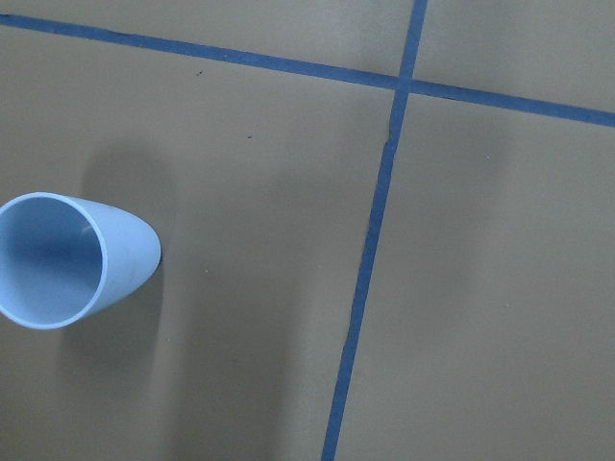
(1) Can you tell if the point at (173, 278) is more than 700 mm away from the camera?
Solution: no
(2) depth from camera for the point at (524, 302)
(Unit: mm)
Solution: That's 333 mm.
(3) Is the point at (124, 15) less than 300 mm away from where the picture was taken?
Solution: no
